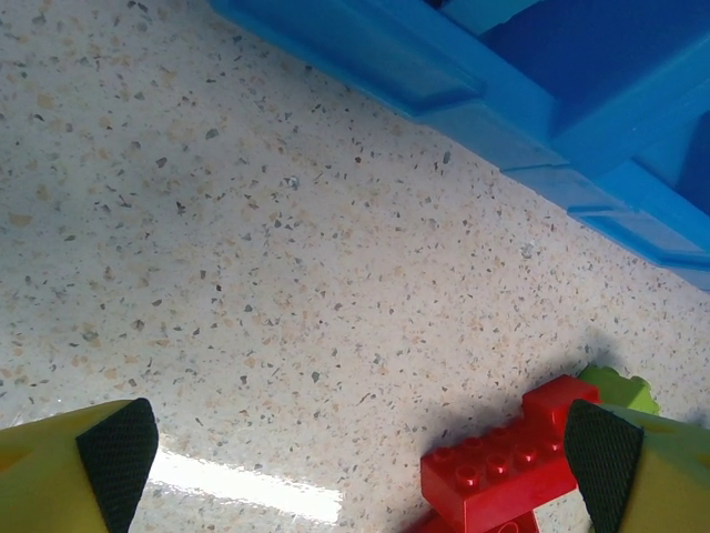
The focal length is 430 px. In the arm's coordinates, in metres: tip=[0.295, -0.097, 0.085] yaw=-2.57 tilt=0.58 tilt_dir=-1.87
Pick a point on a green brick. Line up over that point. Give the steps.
Green brick: at (621, 389)
Spot straight below the gripper: (271, 338)
Gap right in the image ≈ 0.169 m
Gap up in the image ≈ -0.041 m
Image right, in the arm's axes = (cos(yaw), sin(yaw)) = (cos(-2.57), sin(-2.57)) = (-0.841, -0.541)
Image up, in the arm's axes = (-sin(yaw), cos(yaw)) = (0.541, -0.841)
Move = gap right · image right + gap up · image up = 0.169 · (-0.841, -0.541) + (-0.041) · (0.541, -0.841) = (-0.164, -0.057) m
Target = tip + move = (0.295, -0.097) + (-0.164, -0.057) = (0.131, -0.154) m
Distance to move = √((-0.164)² + (-0.057)²) = 0.174 m
Lined up before the move (within 0.02 m)? 0.174 ≥ 0.02, so no
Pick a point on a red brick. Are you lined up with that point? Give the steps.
Red brick: at (505, 466)
Spot straight below the gripper: (271, 338)
Gap right in the image ≈ 0.092 m
Gap up in the image ≈ -0.060 m
Image right, in the arm's axes = (cos(yaw), sin(yaw)) = (cos(-2.57), sin(-2.57)) = (-0.841, -0.541)
Image up, in the arm's axes = (-sin(yaw), cos(yaw)) = (0.541, -0.841)
Move = gap right · image right + gap up · image up = 0.092 · (-0.841, -0.541) + (-0.060) · (0.541, -0.841) = (-0.110, 0.001) m
Target = tip + move = (0.295, -0.097) + (-0.110, 0.001) = (0.185, -0.096) m
Distance to move = √((-0.110)² + 0.001²) = 0.110 m
Lined up (within 0.02 m)? 0.110 ≥ 0.02, so no
